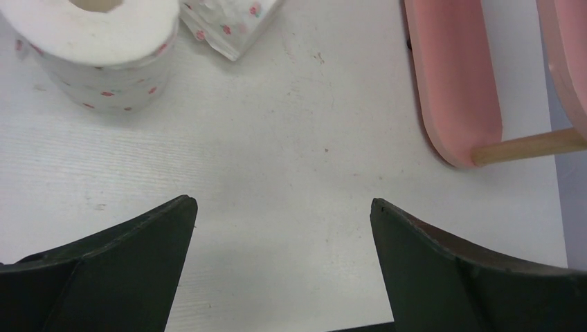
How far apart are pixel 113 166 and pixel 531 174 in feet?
2.34

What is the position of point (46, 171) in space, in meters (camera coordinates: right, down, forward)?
(-0.217, 0.001, 0.262)

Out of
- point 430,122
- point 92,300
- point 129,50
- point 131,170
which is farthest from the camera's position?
point 430,122

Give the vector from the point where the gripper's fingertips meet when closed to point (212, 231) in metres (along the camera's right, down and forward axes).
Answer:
(-0.078, 0.048, 0.167)

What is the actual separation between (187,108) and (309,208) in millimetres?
182

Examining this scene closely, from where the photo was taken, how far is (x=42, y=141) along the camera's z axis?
0.866 ft

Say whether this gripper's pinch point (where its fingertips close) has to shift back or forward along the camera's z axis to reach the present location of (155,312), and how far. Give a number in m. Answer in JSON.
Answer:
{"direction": "back", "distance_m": 0.041}

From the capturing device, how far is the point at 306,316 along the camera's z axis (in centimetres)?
34.8

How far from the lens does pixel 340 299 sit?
37.0 centimetres

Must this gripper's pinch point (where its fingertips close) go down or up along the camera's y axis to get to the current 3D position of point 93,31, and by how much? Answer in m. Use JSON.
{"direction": "up", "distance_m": 0.106}

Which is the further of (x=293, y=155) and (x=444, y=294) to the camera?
(x=293, y=155)

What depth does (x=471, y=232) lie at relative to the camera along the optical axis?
1.603 ft

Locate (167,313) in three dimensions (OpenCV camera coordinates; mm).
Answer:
(-50, 58, 119)

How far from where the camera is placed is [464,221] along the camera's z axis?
484mm

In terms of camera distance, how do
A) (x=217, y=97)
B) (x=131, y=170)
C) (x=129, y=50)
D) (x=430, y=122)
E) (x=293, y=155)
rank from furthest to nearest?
(x=430, y=122)
(x=293, y=155)
(x=217, y=97)
(x=131, y=170)
(x=129, y=50)

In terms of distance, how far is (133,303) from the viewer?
9.3cm

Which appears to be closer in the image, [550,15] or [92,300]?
[92,300]

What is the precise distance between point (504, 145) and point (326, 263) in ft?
1.01

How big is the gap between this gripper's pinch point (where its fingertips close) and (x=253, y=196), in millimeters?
195

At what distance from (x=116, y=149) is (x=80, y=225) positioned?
3.00 inches

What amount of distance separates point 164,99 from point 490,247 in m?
0.55

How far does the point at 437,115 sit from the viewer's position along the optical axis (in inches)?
17.58

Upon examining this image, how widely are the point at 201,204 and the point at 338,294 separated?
0.657 feet

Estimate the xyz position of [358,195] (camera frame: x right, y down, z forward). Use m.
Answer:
(0.090, 0.034, 0.402)

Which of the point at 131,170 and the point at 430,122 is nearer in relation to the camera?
the point at 131,170

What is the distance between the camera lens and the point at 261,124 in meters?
0.36

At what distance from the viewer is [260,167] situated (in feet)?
1.14
